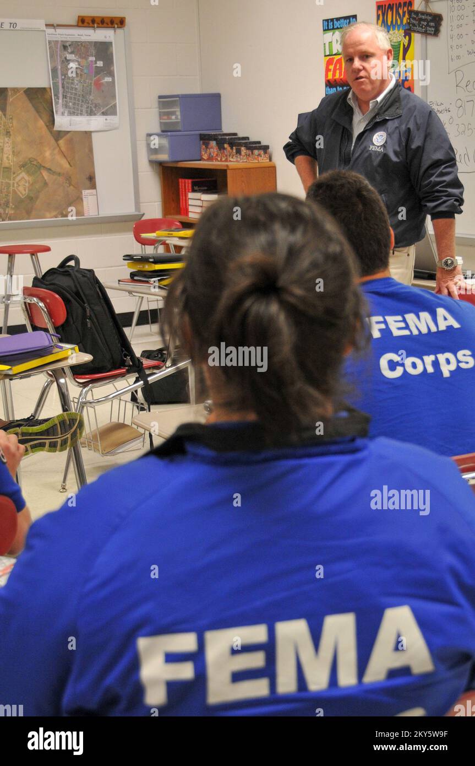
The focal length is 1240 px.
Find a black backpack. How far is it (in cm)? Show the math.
Pixel: (90, 319)
Edge pixels: (58, 266), (145, 398)
Apparent size = √((145 − 58)² + (398 − 266)²) = 158 px
True size ≈ 49.0 cm
Distance from the camera = focal length × true size ÷ apparent size = 1240 × 49.0 ÷ 158 = 384.6 cm
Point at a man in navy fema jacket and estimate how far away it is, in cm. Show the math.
Pixel: (387, 151)
Edge pixels: (341, 36), (456, 296)
Apparent size = √((456 − 341)² + (296 − 36)²) = 284 px
True size ≈ 83.3 cm
Distance from the camera = focal length × true size ÷ apparent size = 1240 × 83.3 ÷ 284 = 363.7 cm
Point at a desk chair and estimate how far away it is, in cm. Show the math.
Pixel: (87, 384)
Edge pixels: (21, 304), (130, 393)
Apparent size = √((130 − 21)² + (393 − 304)²) = 141 px
True size ≈ 43.1 cm
Distance from the camera = focal length × true size ÷ apparent size = 1240 × 43.1 ÷ 141 = 379.0 cm
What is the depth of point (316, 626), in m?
1.87
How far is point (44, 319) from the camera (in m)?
3.79
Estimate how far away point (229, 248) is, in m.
1.87
